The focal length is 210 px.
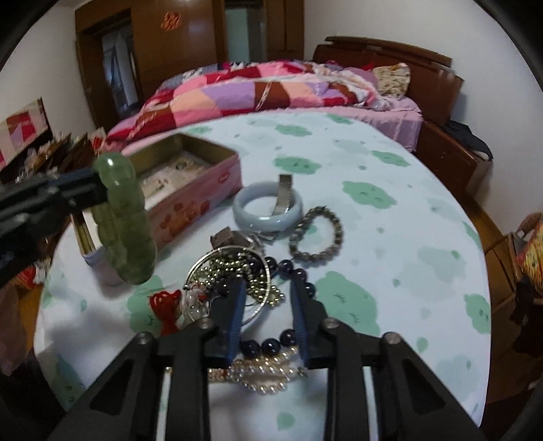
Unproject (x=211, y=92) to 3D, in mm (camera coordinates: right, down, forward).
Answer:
(-250, -652, 790)

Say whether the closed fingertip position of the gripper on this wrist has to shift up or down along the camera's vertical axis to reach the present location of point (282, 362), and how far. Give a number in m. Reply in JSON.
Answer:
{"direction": "down", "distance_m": 0.052}

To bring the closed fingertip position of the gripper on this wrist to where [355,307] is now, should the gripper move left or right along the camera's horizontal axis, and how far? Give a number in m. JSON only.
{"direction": "right", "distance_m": 0.071}

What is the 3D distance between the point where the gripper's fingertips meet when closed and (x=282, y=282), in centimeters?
4.0

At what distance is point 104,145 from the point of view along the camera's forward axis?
2.325 ft

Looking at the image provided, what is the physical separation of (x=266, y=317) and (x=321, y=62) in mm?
2958

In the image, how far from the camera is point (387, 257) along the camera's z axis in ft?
0.567

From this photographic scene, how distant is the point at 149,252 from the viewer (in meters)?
0.088

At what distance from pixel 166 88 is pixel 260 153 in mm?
1648

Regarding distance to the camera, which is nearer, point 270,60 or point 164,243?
point 164,243

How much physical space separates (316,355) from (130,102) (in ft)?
17.920

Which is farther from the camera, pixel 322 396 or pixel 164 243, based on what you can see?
pixel 164 243

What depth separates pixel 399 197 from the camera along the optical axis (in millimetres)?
227

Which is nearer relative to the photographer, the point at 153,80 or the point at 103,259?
the point at 103,259

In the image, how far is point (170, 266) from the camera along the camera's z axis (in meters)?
0.179

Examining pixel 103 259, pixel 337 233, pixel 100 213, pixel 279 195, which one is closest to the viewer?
pixel 100 213

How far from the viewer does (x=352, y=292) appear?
0.155m

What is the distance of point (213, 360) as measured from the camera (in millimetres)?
64

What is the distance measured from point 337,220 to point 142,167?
28.2cm

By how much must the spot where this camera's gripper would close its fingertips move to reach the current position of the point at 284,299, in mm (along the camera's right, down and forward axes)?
(14, 16, 27)

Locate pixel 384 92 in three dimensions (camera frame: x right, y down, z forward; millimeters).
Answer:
(895, -1043, 1103)

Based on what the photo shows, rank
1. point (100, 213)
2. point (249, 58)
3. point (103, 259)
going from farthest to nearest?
point (249, 58)
point (103, 259)
point (100, 213)

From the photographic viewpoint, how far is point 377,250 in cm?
18.0

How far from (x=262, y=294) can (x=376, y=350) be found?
0.098 m

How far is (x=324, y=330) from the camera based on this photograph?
7.1 centimetres

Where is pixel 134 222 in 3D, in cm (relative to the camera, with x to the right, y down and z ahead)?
(-5.9, -0.4, 8.0)
